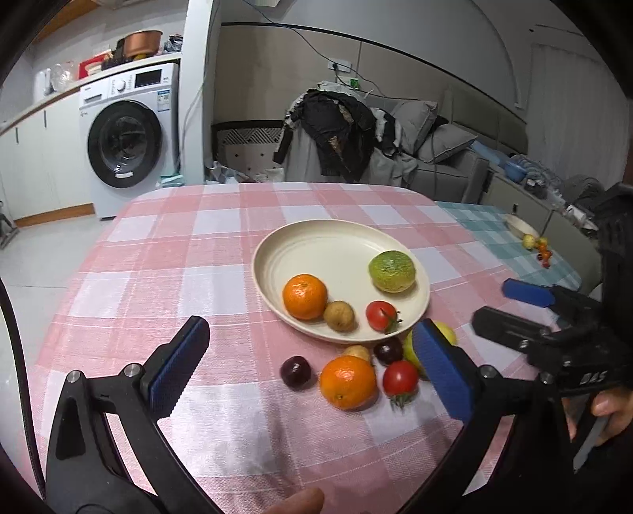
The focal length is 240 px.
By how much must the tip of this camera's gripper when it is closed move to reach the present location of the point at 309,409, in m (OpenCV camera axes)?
(-0.001, 0.095, 0.035)

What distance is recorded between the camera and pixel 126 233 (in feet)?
1.02

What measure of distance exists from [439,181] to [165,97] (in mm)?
2025

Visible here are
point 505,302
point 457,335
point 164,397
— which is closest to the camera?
point 164,397

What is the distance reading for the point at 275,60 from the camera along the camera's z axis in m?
1.67

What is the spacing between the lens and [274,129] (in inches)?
80.93

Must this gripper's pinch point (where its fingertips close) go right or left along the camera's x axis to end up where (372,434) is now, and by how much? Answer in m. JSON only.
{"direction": "right", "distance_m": 0.049}

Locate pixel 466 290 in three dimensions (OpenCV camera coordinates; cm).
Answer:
(22.9, 6.1, 30.2)

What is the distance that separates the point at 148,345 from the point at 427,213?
565mm

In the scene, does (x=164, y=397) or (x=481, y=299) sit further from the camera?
(x=481, y=299)

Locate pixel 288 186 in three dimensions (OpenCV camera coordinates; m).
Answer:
(-0.049, -0.137, 0.519)

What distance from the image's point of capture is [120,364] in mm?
153

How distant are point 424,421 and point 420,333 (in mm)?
130

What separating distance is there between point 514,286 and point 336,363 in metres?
0.17

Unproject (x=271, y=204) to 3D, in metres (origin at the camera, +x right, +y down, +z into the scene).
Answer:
(-0.071, -0.081, 0.434)

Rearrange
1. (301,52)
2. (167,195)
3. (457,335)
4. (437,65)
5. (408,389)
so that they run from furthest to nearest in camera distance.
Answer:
(437,65)
(301,52)
(167,195)
(457,335)
(408,389)

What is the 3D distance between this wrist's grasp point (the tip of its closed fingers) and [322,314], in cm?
12.2

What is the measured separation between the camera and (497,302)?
285 mm

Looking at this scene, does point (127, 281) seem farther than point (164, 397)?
Yes

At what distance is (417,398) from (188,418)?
0.19 m

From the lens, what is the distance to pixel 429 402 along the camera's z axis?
168mm

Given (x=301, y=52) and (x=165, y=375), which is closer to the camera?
(x=165, y=375)

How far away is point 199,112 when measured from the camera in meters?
1.17

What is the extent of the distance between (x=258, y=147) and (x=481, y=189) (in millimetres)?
2147

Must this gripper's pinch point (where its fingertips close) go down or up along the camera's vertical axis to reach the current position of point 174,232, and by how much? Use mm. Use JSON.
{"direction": "up", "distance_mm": 60}

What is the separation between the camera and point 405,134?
70.54 inches

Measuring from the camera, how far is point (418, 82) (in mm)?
2055
